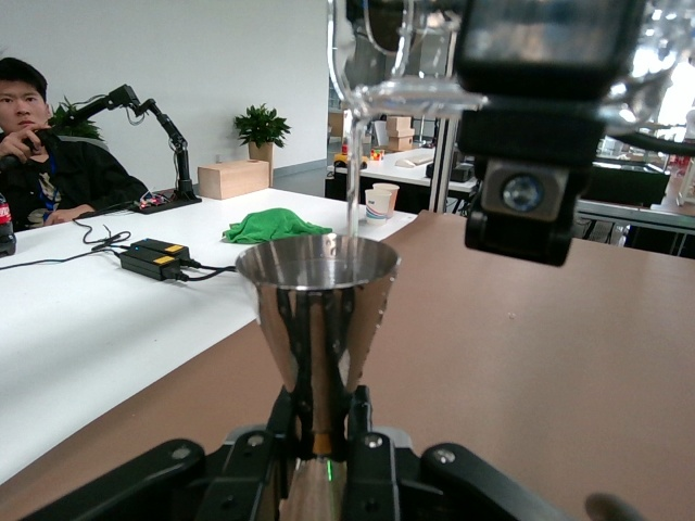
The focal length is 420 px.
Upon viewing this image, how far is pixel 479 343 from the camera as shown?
0.58 m

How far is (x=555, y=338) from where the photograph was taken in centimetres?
60.6

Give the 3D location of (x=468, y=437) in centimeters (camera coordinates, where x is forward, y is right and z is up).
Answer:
(41.4, 11.6, -17.1)

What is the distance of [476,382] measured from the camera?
0.50 metres

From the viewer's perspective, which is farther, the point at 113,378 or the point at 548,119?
the point at 113,378

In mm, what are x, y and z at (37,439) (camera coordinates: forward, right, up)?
(385, -289, -160)

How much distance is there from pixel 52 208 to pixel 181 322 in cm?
111.7

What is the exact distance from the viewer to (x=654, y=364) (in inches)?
21.90

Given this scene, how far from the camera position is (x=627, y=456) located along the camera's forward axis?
40.2cm

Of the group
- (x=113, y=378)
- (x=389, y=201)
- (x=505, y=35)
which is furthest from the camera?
(x=389, y=201)

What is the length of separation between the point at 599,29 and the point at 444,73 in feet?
0.17

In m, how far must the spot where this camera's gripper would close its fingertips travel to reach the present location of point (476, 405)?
0.34

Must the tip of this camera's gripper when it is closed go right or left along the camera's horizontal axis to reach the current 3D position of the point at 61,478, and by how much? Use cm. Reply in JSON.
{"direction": "left", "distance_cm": 22.7}

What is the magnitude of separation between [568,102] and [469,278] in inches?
27.42

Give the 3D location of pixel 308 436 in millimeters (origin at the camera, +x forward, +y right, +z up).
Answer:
(141, -14, -58)

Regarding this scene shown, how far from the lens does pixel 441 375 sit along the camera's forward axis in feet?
1.67

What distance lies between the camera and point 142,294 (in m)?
0.68

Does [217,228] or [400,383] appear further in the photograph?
[217,228]

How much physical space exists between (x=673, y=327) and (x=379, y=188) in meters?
0.72

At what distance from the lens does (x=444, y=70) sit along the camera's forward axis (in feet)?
0.51

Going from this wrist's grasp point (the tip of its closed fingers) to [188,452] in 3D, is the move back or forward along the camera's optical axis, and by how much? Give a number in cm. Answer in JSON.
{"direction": "back", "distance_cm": 5.3}

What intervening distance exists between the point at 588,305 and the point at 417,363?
376 mm

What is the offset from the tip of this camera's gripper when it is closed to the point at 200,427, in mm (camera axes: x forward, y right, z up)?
(240, -135, -94)

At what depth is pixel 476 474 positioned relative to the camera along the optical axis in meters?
0.10

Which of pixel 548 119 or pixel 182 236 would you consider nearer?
pixel 548 119

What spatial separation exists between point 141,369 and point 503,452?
40.7 centimetres

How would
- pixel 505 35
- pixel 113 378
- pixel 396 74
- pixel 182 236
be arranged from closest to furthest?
pixel 505 35 → pixel 396 74 → pixel 113 378 → pixel 182 236
